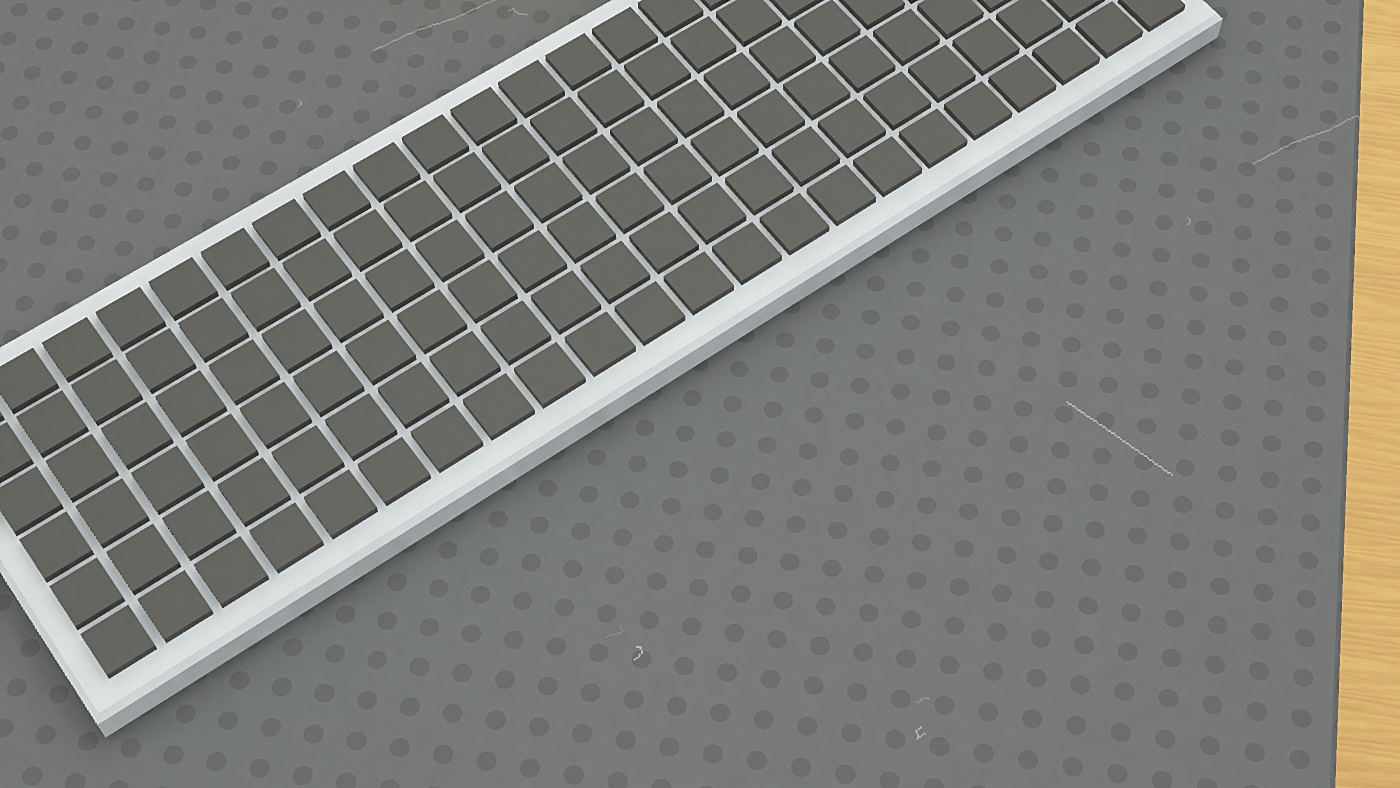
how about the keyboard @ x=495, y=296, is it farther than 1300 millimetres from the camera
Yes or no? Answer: No.
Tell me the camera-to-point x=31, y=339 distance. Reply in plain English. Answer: The depth is 741 millimetres.
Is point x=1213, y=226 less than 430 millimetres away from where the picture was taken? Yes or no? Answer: No.
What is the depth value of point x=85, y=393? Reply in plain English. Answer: Around 728 millimetres.
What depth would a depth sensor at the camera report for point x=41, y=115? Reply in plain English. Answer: I'd estimate 802 millimetres.
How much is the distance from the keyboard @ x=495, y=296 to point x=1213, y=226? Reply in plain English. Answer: Around 237 millimetres, point to point.
